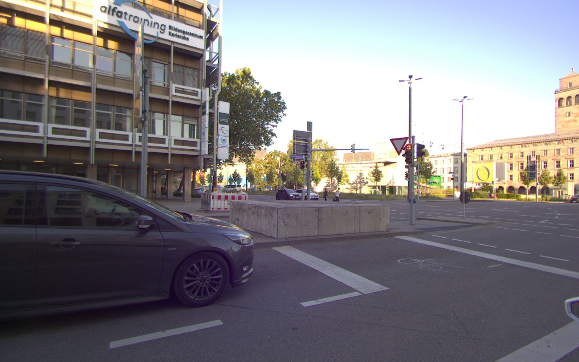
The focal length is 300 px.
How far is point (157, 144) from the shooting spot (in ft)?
75.1

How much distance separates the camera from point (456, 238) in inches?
339

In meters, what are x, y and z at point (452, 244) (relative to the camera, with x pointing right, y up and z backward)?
(4.23, -1.54, -7.79)

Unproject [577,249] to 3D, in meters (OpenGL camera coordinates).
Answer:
(7.26, -1.63, -7.53)

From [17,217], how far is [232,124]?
4186 centimetres

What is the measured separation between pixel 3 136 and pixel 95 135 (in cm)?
467

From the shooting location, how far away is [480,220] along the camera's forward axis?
12.6 metres

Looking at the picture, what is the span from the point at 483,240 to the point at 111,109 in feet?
79.4

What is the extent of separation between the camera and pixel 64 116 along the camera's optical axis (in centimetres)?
2574

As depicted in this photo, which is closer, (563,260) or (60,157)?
(563,260)

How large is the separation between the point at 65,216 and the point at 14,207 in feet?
3.04

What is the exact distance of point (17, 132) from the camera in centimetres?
1832

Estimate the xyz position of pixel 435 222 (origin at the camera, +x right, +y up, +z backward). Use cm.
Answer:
(614, -161, -1267)

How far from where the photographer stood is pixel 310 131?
93.1ft

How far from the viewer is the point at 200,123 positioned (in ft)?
80.2

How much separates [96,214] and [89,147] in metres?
19.9

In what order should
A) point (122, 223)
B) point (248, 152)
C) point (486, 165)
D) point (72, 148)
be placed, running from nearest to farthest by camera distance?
point (122, 223)
point (72, 148)
point (248, 152)
point (486, 165)

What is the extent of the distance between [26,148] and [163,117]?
8820mm

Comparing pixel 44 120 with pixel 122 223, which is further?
pixel 44 120

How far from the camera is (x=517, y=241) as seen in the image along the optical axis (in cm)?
843

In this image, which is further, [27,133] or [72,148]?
[72,148]

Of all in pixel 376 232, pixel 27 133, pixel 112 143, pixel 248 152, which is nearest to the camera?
pixel 376 232

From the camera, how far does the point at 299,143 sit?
90.2 feet
